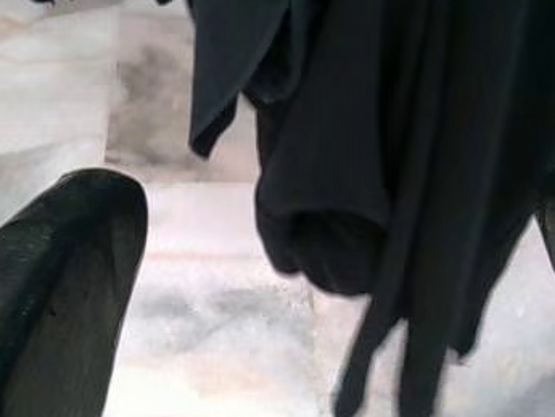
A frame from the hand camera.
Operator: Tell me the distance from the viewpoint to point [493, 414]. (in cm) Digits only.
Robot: 75.1
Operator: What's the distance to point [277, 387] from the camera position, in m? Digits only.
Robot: 0.800
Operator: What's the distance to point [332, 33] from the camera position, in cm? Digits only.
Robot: 21.9
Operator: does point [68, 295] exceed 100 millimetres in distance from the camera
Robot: no
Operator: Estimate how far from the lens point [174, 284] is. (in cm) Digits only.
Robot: 89.1
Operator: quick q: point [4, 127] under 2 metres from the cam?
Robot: yes
